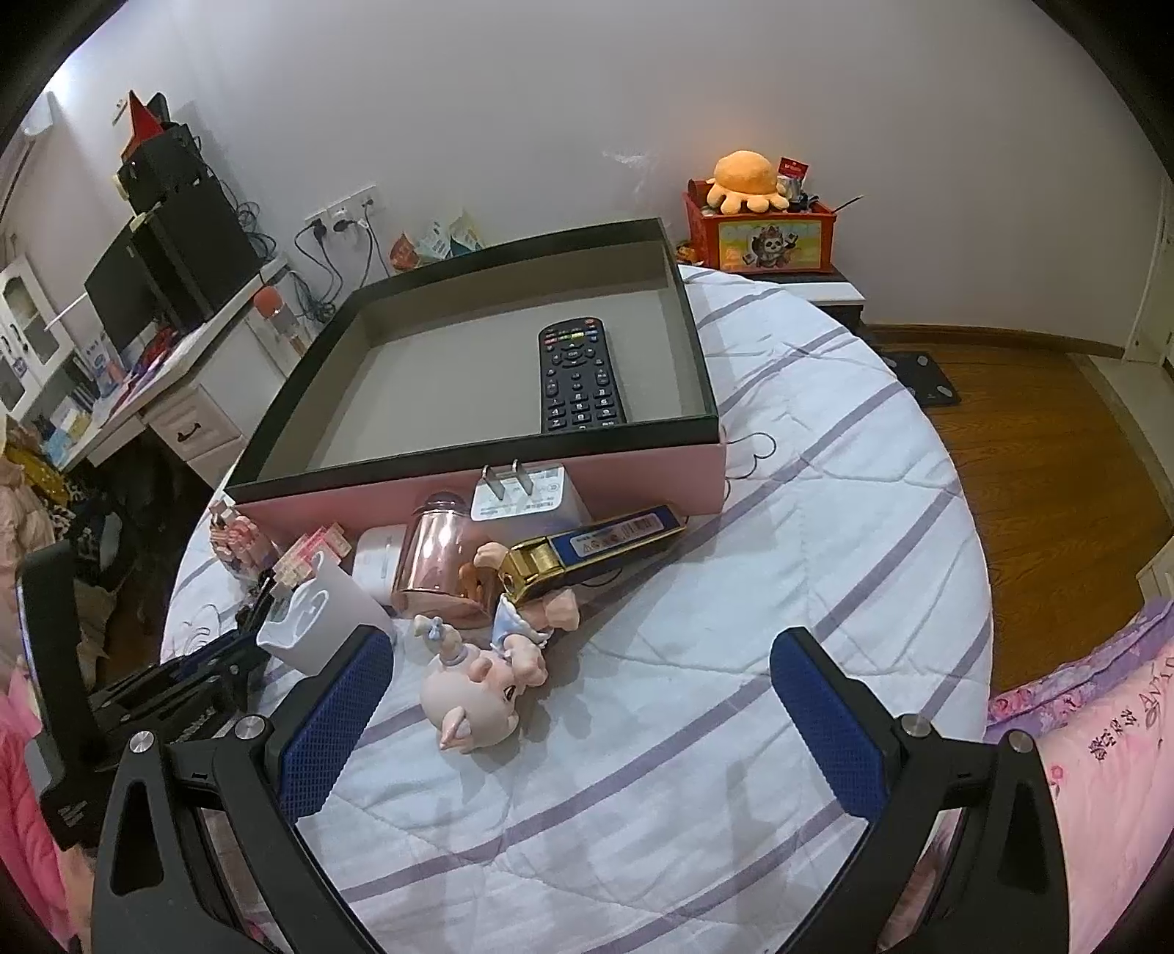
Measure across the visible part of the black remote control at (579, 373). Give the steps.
Physical size ≈ 4.4 cm
Edge pixels: (539, 378), (612, 370)
Apparent size = sqrt((612 - 539)^2 + (378 - 370)^2) = 73 px
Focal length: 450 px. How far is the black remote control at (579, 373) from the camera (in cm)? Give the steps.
Distance = focal length * physical size / apparent size = 450 * 4.4 / 73 = 27.1 cm
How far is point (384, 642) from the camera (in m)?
0.106
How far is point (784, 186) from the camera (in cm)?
80.6
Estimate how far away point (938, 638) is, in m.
0.139
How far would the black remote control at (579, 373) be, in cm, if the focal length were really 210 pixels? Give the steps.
Distance = focal length * physical size / apparent size = 210 * 4.4 / 73 = 12.7 cm
